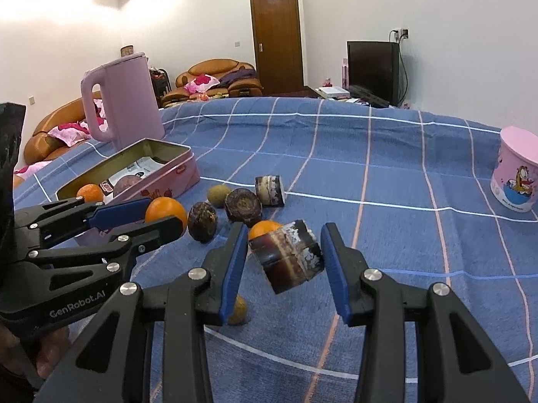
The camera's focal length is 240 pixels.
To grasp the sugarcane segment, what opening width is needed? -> 1.2in.
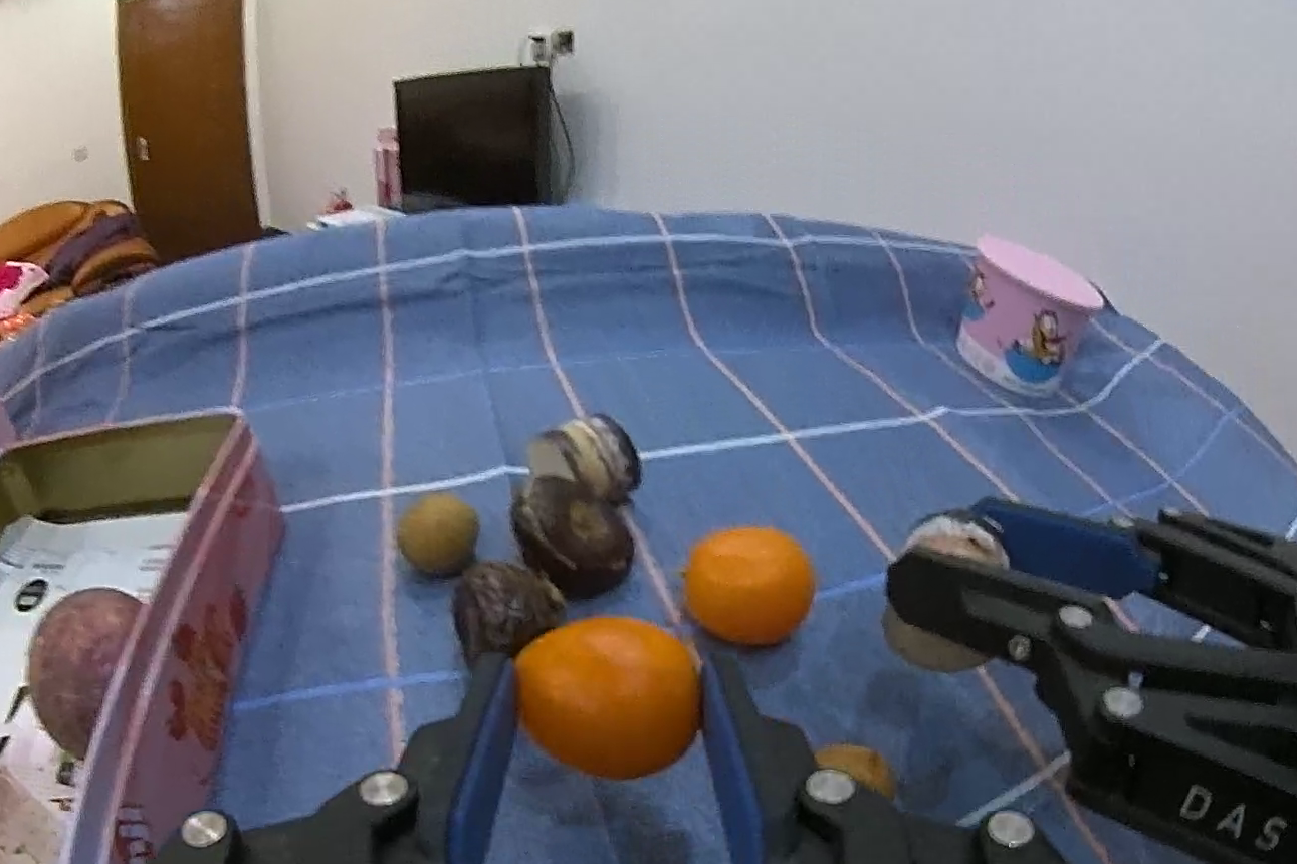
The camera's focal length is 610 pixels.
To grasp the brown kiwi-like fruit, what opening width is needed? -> 1.1in.
